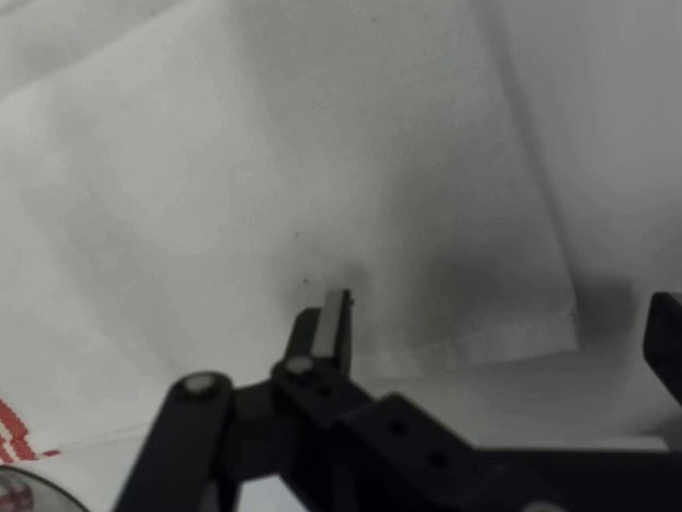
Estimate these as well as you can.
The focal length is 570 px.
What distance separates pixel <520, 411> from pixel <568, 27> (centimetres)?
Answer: Looks like 12.8 centimetres.
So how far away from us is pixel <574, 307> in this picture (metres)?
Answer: Approximately 0.169 metres.
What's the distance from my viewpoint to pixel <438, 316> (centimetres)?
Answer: It's about 18.4 centimetres away.
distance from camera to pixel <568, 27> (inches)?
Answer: Maybe 5.2 inches.
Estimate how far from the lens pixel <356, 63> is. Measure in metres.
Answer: Roughly 0.149 metres from the viewpoint.
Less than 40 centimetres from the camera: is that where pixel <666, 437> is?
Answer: Yes
